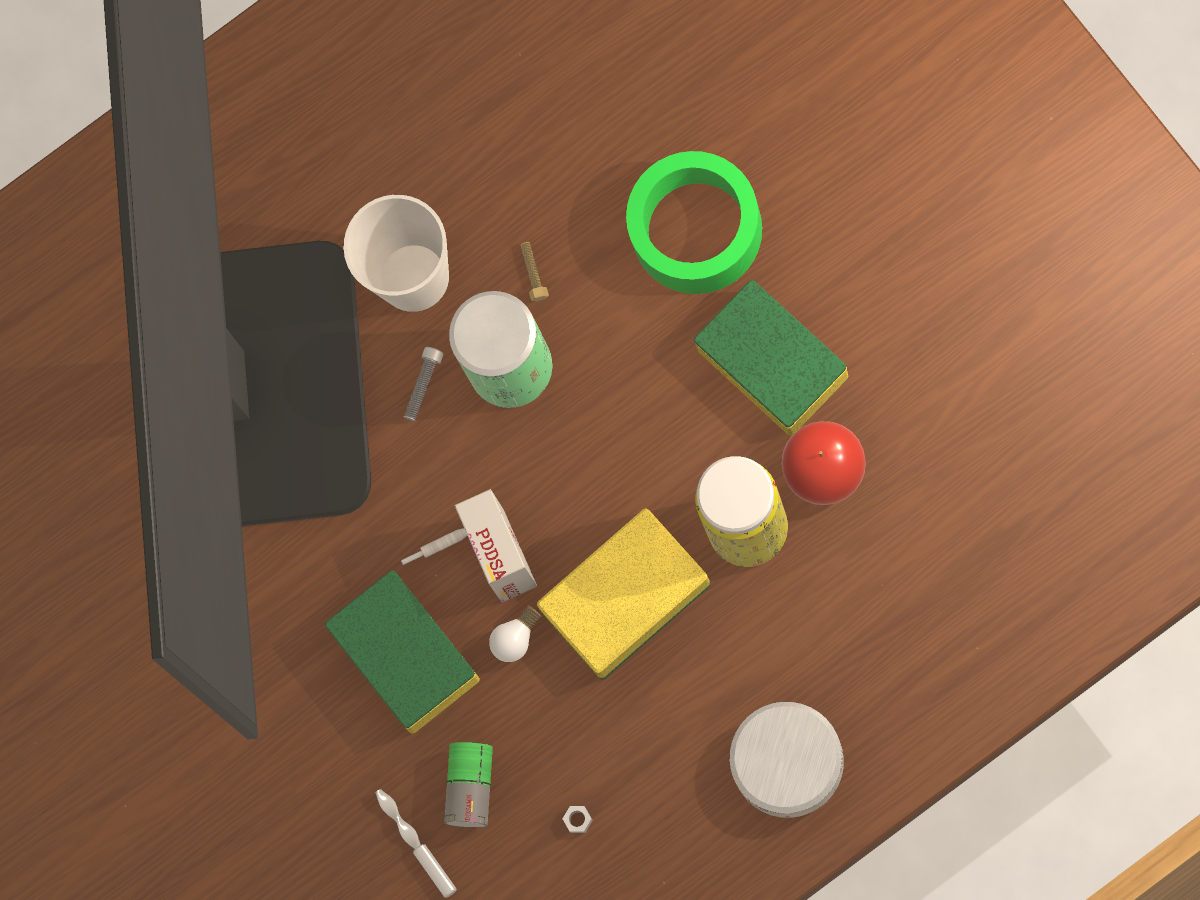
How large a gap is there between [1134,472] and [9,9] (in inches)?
59.90

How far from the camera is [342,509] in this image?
12.375ft

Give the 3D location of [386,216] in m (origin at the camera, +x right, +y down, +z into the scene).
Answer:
(-0.165, -0.180, 3.751)

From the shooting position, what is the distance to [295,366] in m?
3.799

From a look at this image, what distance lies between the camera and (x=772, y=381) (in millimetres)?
3730

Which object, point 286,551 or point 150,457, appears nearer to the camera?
point 150,457

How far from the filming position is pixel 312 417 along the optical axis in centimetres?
378.9

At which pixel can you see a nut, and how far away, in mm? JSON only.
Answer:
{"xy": [575, 810], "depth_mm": 3705}

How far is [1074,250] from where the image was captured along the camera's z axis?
3.765 metres

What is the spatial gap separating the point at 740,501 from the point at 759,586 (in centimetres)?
14.7

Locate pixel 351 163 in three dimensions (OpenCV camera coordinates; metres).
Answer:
(-0.196, -0.226, 3.838)

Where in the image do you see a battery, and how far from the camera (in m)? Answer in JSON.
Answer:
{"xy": [468, 784], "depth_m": 3.695}

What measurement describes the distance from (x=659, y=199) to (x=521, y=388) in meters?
0.197

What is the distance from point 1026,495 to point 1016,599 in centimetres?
8.1

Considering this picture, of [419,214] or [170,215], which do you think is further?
[419,214]

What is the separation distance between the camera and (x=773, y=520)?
3.632 m

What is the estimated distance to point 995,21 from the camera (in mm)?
3809

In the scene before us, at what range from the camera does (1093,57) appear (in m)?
3.795
